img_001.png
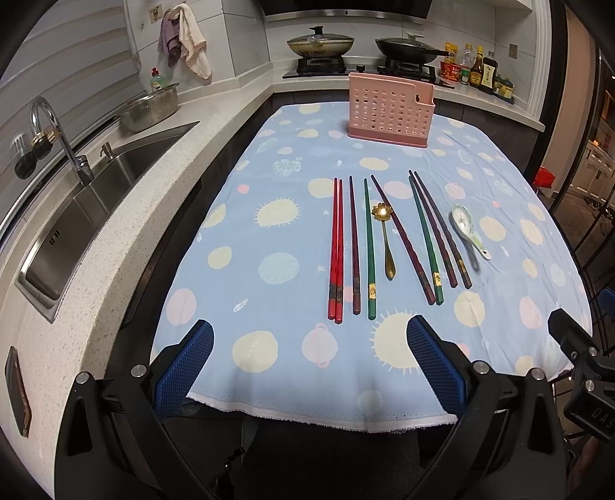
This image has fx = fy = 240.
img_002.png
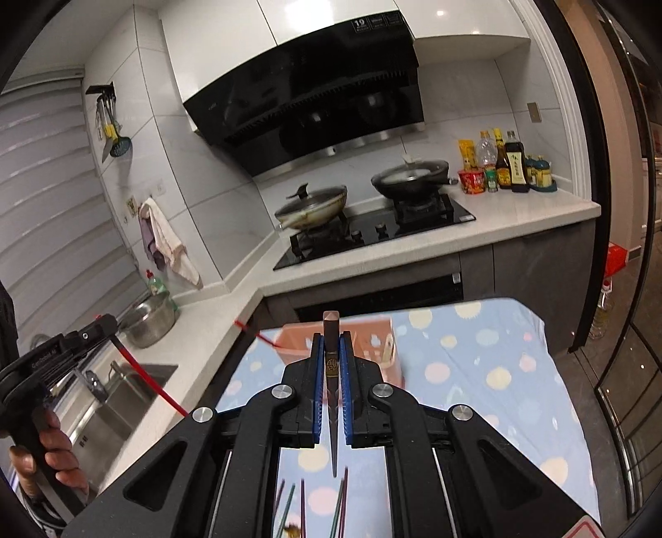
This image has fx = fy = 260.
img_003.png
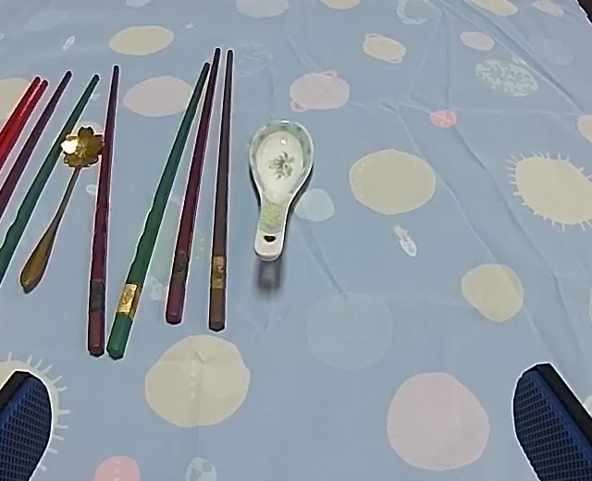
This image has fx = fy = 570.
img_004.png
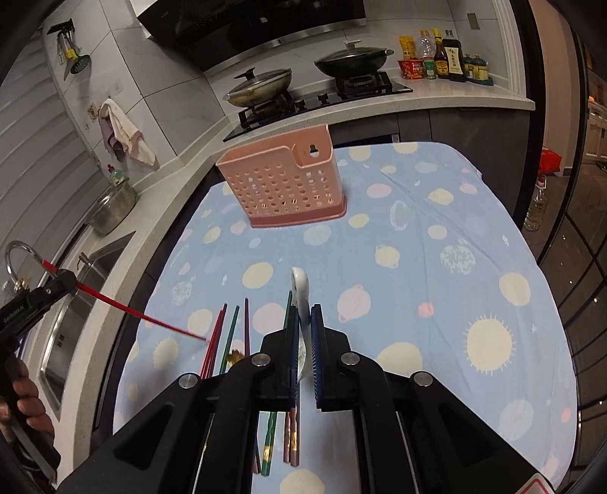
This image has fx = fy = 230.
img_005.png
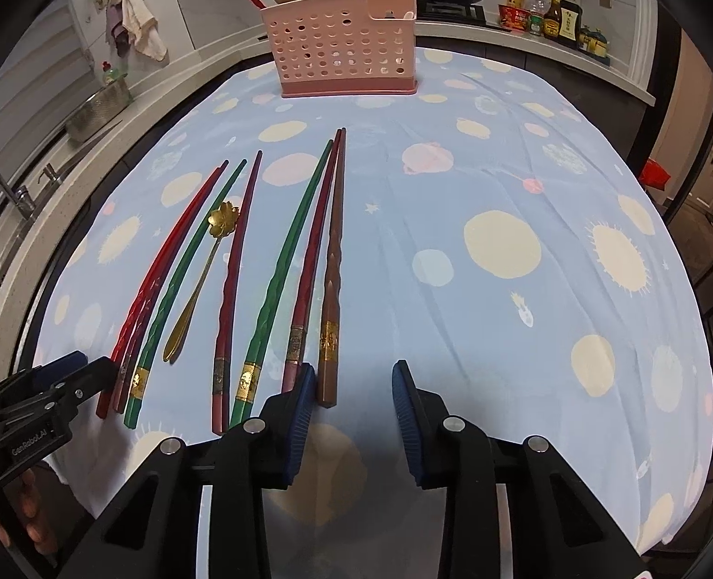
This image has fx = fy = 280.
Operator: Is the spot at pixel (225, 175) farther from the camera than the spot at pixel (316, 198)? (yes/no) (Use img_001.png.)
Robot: yes
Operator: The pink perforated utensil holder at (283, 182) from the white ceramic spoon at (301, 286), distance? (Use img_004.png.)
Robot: I'd say 27.4 cm.
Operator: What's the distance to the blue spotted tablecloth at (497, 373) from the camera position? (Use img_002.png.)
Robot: Somewhere near 34.8 cm.
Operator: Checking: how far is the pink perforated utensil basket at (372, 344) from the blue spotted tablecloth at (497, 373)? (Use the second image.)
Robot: 22.7 cm
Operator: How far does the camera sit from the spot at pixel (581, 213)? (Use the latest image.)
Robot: Close to 16.4 cm.
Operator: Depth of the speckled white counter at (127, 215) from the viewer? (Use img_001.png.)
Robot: Estimated at 27.6 cm.
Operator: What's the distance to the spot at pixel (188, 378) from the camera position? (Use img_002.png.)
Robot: Roughly 51.7 cm from the viewpoint.
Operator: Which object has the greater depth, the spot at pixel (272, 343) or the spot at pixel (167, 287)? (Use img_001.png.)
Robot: Probably the spot at pixel (167, 287).
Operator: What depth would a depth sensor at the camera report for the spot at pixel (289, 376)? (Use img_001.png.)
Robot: The camera is 19.5 cm from the spot at pixel (289, 376).
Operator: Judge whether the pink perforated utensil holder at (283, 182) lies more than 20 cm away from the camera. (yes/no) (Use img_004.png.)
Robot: yes
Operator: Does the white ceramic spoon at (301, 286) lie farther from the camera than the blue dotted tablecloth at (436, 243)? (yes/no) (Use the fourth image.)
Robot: no
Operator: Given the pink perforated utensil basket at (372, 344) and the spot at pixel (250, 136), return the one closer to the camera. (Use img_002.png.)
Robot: The pink perforated utensil basket at (372, 344), by the look of it.
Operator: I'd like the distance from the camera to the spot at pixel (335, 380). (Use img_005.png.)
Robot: Estimated at 12.5 cm.
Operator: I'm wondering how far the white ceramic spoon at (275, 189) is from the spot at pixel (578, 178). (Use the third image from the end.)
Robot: About 19.6 cm.
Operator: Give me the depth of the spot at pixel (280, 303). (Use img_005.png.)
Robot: Looks like 15.0 cm.
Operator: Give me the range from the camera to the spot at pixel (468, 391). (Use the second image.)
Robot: Roughly 34.5 cm from the viewpoint.
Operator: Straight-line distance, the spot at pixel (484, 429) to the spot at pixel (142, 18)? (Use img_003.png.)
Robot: 41.3 cm or so.
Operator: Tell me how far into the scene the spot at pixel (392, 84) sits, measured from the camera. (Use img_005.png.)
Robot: Its depth is about 28.6 cm.
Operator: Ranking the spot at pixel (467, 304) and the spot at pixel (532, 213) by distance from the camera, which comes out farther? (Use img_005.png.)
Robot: That would be the spot at pixel (532, 213).
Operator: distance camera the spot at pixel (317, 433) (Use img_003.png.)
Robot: It's about 23.0 cm away.
